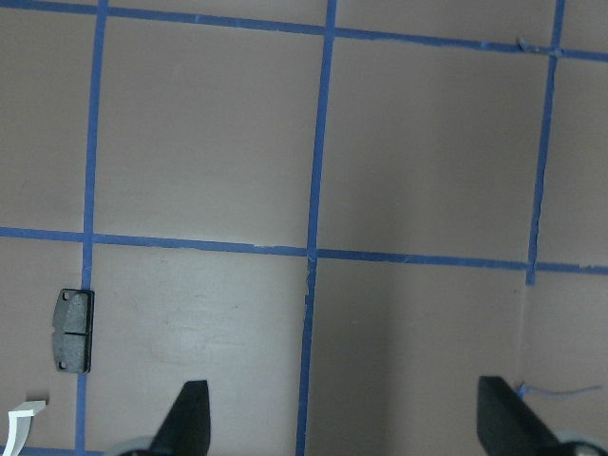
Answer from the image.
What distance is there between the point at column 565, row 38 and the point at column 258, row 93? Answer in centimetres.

33.9 cm.

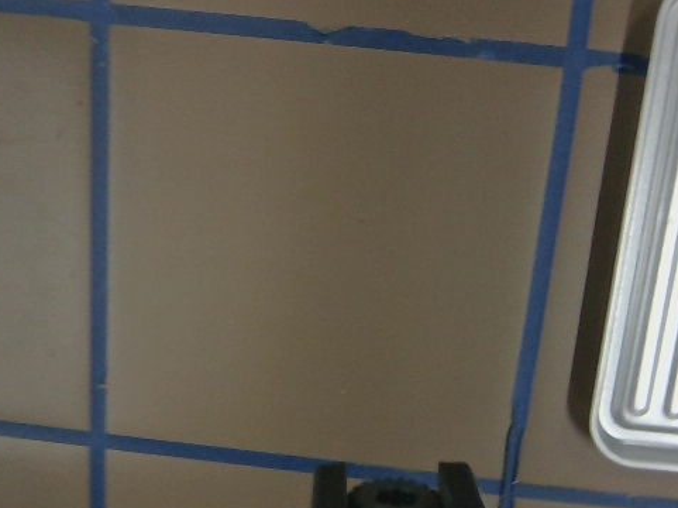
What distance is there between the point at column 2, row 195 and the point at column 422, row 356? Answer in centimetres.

24.8 cm.

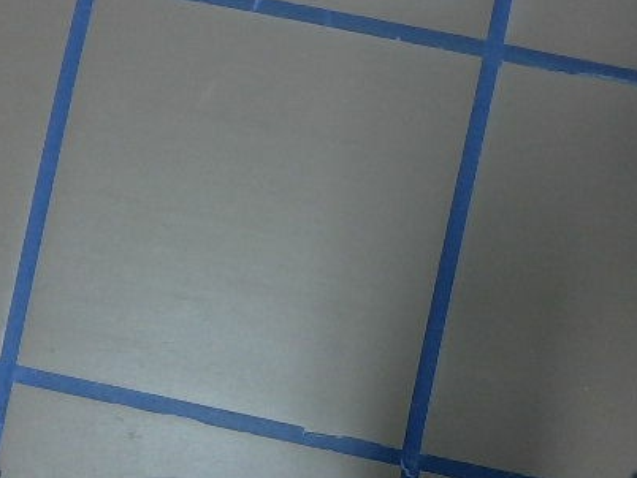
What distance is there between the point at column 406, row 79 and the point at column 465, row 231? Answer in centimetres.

9.5 cm.

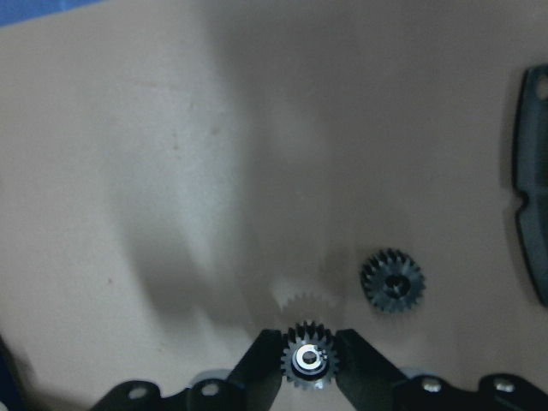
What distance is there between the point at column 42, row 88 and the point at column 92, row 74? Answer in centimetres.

1.8 cm.

